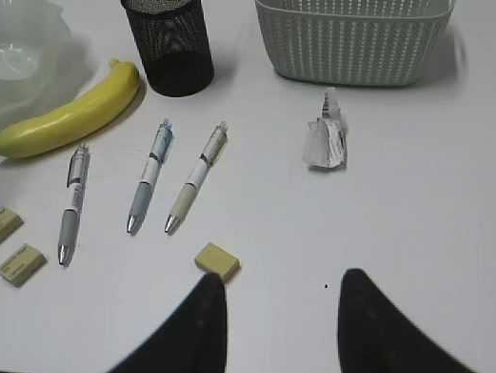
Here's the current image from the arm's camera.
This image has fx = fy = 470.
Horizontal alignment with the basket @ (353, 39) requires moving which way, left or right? Right
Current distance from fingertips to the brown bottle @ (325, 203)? Brown bottle not visible
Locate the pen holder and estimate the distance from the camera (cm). (168, 43), 48.6 cm
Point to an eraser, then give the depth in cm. (217, 261), 38.0 cm
